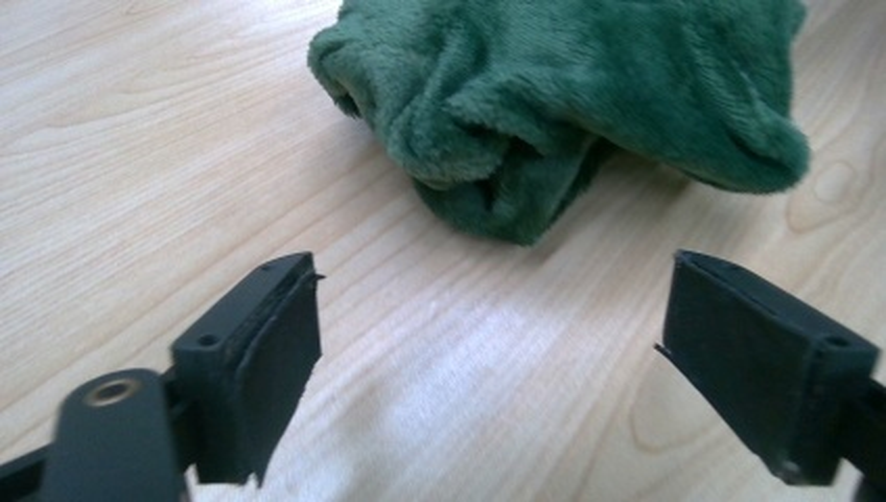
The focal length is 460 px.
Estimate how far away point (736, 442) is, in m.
0.126
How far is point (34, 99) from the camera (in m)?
0.191
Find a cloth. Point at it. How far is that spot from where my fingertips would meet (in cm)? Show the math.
Where the fingertips would meet: at (481, 281), depth ~ 11.4 cm
Cloth: at (500, 88), depth ~ 12.2 cm
Forward = object depth - fingertip depth = 12.2 - 11.4 = 0.8 cm
Right of the fingertips ~ 0.6 cm
Down from the fingertips ~ -5.1 cm
Straight-line distance = sqrt(forward**2 + right**2 + down**2) = sqrt(0.8**2 + 0.6**2 + (-5.1)**2) = 5.2 cm
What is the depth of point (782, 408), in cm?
6.7
